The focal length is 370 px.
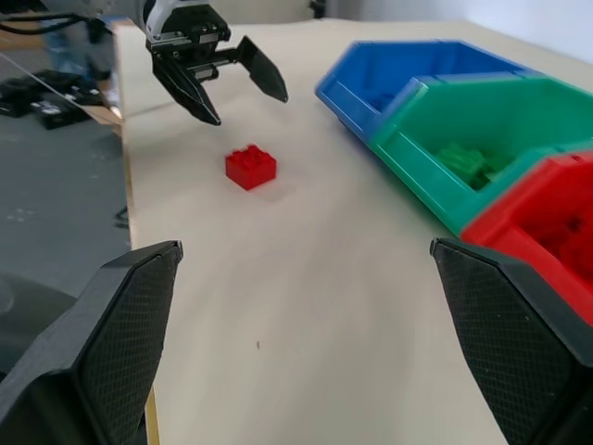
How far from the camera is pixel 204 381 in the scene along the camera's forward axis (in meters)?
0.179

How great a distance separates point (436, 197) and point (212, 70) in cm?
23.9

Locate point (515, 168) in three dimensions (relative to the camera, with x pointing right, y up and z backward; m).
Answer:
(0.138, 0.030, -0.222)

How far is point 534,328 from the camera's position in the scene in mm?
64

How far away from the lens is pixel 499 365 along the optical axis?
2.83 inches

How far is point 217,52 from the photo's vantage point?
1.139 feet

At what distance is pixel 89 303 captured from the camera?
65 mm

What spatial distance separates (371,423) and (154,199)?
0.704 feet

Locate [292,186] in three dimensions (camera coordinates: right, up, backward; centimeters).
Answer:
(0.2, 2.6, -30.9)

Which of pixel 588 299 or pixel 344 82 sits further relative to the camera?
pixel 344 82

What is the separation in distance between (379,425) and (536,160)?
0.175m

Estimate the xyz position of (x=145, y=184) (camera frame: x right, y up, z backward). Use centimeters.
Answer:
(-11.8, 2.8, -30.0)

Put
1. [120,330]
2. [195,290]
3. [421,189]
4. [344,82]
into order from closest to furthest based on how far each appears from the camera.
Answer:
[120,330]
[195,290]
[421,189]
[344,82]

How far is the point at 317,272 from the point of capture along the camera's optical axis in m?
0.238

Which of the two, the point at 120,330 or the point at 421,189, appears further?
the point at 421,189

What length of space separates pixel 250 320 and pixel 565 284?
0.171m

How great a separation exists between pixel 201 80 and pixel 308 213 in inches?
6.95

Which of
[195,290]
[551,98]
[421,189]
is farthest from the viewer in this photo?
[551,98]

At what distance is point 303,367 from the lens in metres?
0.188

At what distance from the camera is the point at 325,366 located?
0.189m

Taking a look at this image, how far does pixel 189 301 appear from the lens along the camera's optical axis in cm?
21.5

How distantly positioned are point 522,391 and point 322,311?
0.152 meters
